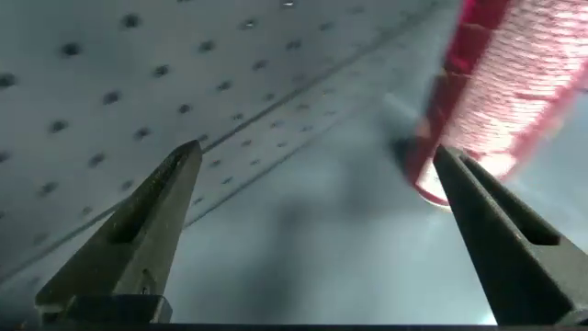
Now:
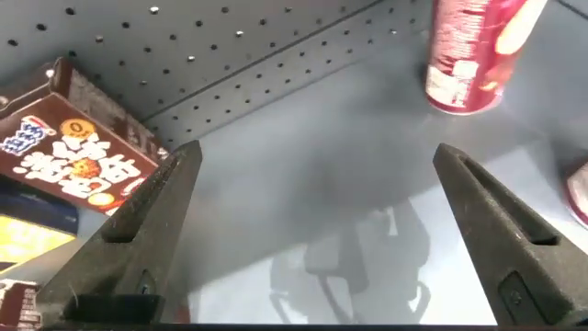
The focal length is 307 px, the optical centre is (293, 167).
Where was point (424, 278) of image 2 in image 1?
out of view
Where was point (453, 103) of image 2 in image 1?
hidden
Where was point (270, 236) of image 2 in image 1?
out of view
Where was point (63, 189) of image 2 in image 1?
out of view
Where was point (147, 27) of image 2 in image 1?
out of view
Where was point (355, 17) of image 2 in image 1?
[315, 84]
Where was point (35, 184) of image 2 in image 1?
out of view
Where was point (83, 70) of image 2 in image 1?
out of view
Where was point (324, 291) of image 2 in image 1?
out of view
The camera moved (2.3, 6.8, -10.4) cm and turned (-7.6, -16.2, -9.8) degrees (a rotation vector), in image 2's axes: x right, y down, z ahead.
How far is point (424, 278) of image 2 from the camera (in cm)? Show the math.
In image 1: out of view, so can't triangulate
Depth ≈ 22.0 cm
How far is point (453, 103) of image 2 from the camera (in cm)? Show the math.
In image 1: hidden, so can't triangulate
Depth ≈ 25.7 cm
